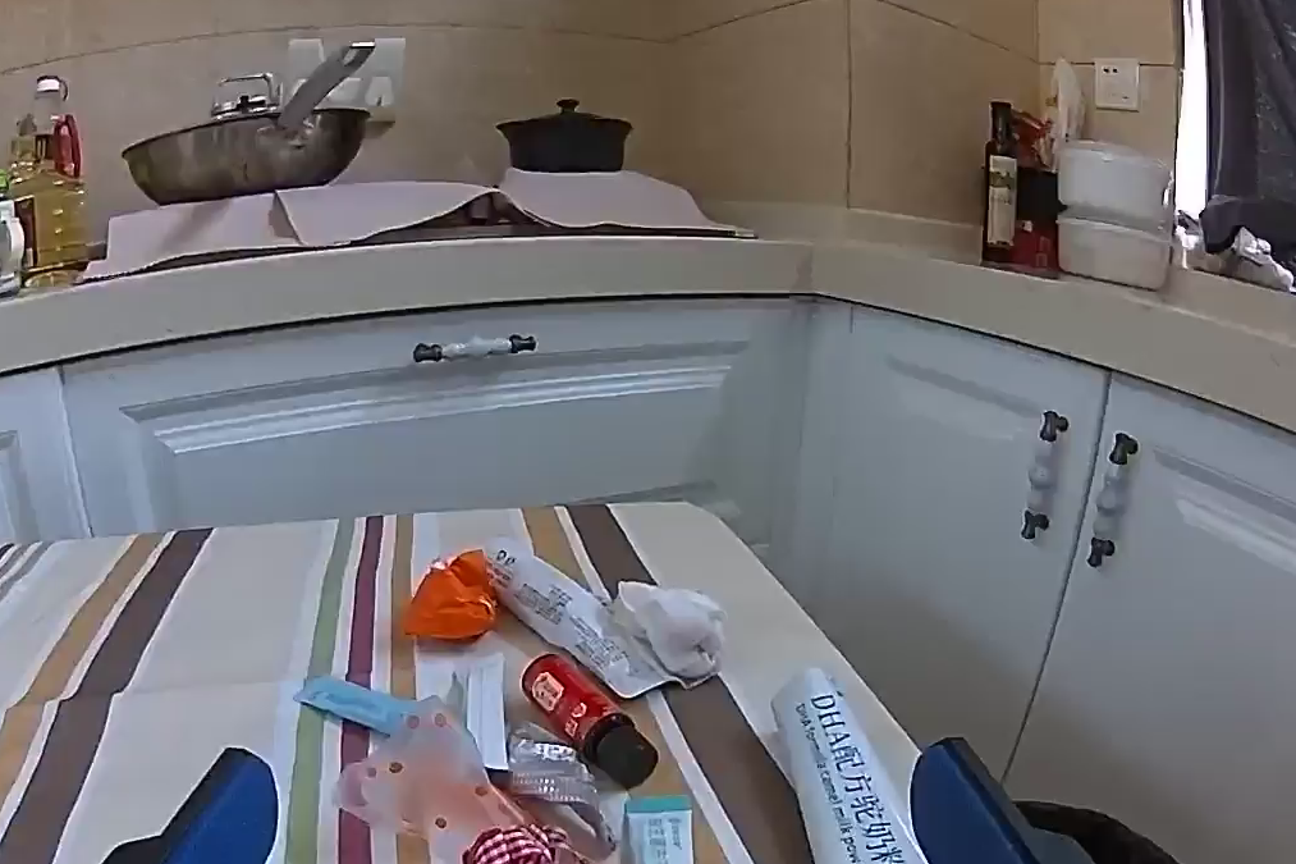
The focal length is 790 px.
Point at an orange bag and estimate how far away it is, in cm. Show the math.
Position in the image: (454, 604)
Opposite edges: (437, 565), (456, 641)
Span in pixels = √((456 − 437)² + (641 − 565)²) = 78 px
Physical span ≈ 3.7 cm
Depth = focal length × physical span / span in pixels = 790 × 3.7 / 78 = 37.5 cm
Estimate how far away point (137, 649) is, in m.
0.364
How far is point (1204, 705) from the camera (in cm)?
49.3
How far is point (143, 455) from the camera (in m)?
0.633
